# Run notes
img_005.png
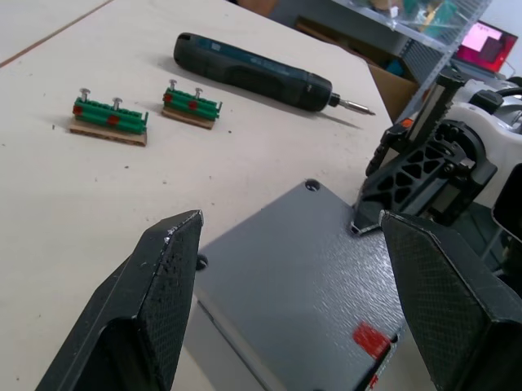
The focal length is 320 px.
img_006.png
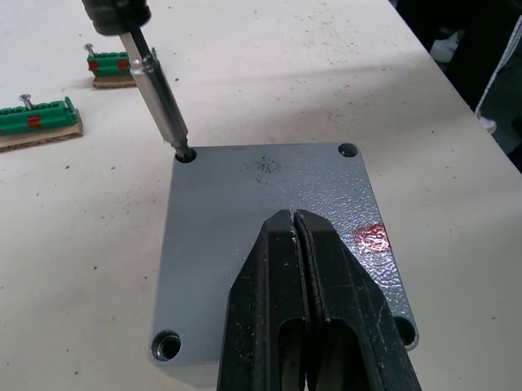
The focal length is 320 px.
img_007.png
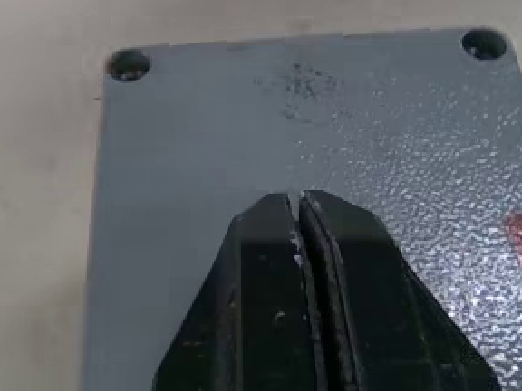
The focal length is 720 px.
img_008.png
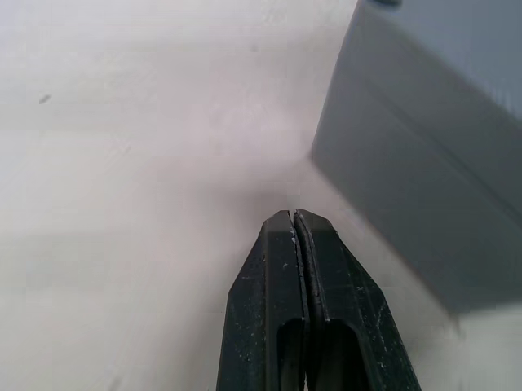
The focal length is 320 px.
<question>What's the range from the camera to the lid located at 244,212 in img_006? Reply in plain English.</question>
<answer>106 millimeters, roughly.</answer>
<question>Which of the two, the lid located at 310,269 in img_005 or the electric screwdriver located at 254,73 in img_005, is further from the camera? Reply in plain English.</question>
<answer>Farther: the electric screwdriver</answer>
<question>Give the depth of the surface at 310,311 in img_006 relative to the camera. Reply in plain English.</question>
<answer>64 millimeters from the camera.</answer>
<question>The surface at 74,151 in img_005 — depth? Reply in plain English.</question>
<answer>Roughly 209 millimeters.</answer>
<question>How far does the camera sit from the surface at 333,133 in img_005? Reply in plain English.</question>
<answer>Its depth is about 360 millimeters.</answer>
